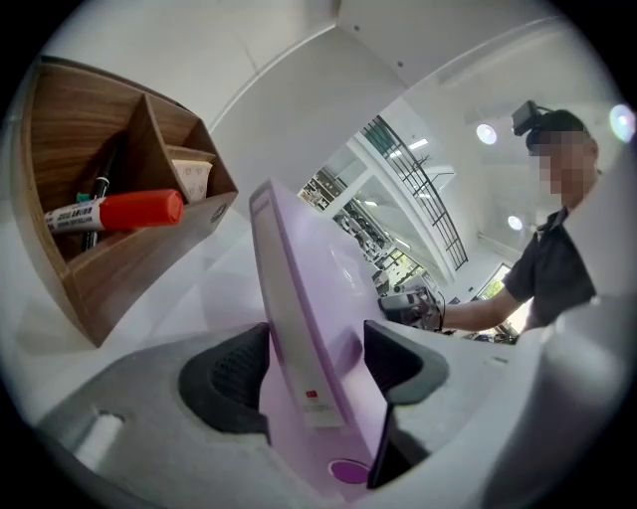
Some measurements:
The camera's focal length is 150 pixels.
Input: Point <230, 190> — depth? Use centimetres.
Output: 16.9 centimetres.
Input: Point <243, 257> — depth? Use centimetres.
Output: 21.5 centimetres.
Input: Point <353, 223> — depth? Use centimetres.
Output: 398.7 centimetres.
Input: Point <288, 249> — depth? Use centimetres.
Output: 9.4 centimetres.
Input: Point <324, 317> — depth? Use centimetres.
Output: 8.3 centimetres.
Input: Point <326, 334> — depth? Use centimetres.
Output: 7.7 centimetres.
